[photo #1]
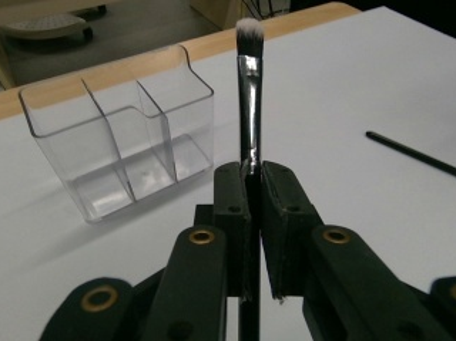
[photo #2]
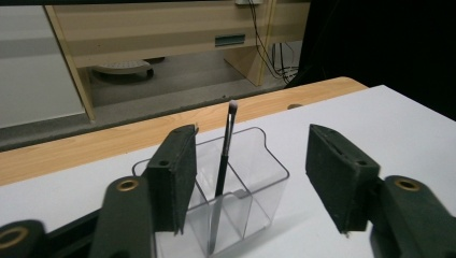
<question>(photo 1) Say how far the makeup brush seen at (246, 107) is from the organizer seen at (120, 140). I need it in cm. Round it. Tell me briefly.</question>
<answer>15 cm</answer>
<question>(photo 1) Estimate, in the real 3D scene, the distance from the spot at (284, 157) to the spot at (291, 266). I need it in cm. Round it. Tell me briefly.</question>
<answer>About 24 cm apart.</answer>
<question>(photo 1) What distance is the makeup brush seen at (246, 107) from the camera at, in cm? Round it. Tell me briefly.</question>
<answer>About 9 cm from the camera.</answer>
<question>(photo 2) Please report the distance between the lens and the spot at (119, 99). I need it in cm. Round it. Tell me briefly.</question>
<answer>Approximately 157 cm.</answer>
